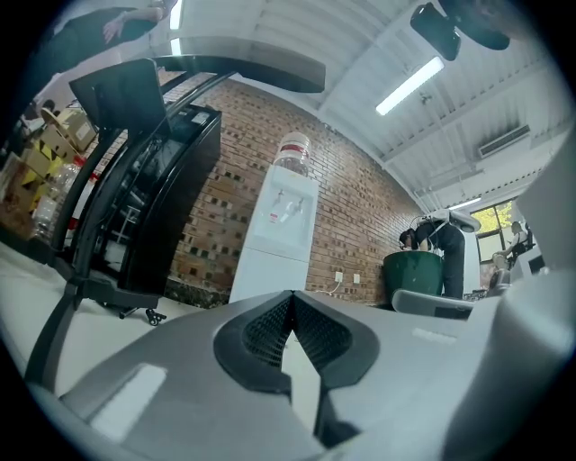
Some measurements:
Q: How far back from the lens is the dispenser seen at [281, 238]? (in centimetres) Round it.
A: Somewhere near 60 centimetres.
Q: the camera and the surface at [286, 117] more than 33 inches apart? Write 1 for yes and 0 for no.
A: 1
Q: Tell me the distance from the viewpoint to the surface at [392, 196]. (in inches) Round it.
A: 83 inches from the camera.
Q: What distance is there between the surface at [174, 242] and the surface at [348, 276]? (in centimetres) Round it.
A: They're about 139 centimetres apart.
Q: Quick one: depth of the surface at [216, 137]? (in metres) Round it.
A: Its depth is about 0.69 metres.
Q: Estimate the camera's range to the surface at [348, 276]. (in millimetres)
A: Somewhere near 1196 millimetres.
